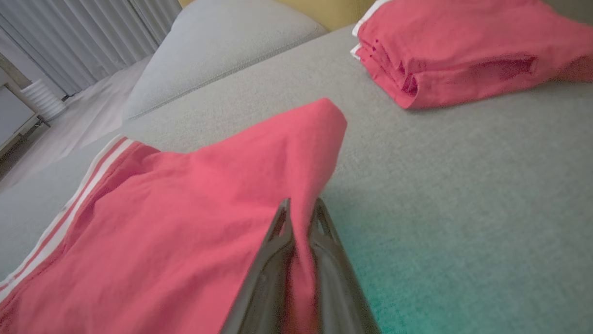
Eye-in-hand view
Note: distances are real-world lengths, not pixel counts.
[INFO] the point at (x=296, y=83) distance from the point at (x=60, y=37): 402.8cm
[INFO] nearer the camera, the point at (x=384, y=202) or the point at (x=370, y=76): The point at (x=384, y=202)
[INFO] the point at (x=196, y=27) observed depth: 90.2cm
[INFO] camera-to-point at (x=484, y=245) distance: 11.2cm
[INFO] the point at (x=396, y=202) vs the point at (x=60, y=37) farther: The point at (x=60, y=37)
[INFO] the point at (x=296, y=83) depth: 27.4cm
